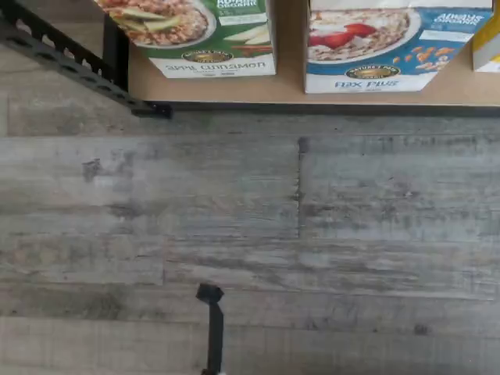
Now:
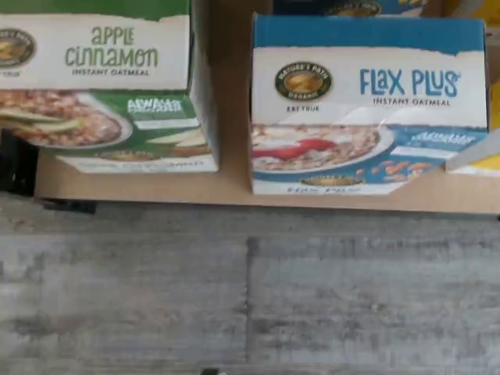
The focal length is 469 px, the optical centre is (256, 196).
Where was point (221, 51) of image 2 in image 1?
out of view
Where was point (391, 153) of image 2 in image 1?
[420, 38]
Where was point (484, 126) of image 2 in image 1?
[489, 7]
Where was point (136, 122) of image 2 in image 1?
[220, 18]
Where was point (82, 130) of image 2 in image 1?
[178, 28]
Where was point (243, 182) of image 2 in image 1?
[296, 86]
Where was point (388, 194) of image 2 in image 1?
[421, 90]
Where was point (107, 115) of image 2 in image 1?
[200, 11]
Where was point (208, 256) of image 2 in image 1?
[265, 153]
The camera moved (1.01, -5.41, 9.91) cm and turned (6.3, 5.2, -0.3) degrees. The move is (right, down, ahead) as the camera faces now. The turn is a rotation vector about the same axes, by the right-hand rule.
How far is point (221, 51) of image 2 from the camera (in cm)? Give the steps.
Match in image 1: out of view, so can't triangulate
Estimated depth ≈ 45.4 cm
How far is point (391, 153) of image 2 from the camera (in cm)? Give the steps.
Match in image 1: (420, 38)
Lens distortion: small
Without the rotation = (420, 38) rotated by (-6.3, -5.2, 0.3) degrees = (370, 98)
Disparity in y = 98 − 153 = -55 px
Pixels from centre = 98 − 196 = -98 px
Depth = (focal length × move down − pixels from centre × move ahead) ÷ disparity = (469 × (-5.41) − (-98) × 9.91) ÷ (-55) = (-2537.29 − (-971.18)) ÷ (-55) = -1566.11 ÷ (-55) = 28.5 cm
